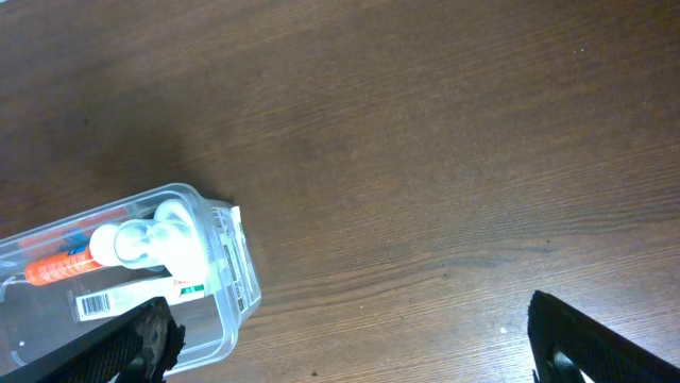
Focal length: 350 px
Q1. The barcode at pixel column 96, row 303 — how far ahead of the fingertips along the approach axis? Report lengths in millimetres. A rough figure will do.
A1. 161 millimetres

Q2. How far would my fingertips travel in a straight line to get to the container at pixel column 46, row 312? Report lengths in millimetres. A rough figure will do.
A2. 430 millimetres

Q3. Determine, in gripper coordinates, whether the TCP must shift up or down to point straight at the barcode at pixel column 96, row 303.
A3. down

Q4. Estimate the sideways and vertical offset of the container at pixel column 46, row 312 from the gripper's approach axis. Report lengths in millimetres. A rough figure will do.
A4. 317 millimetres to the left / 203 millimetres down

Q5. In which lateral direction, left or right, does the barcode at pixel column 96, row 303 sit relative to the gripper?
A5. left

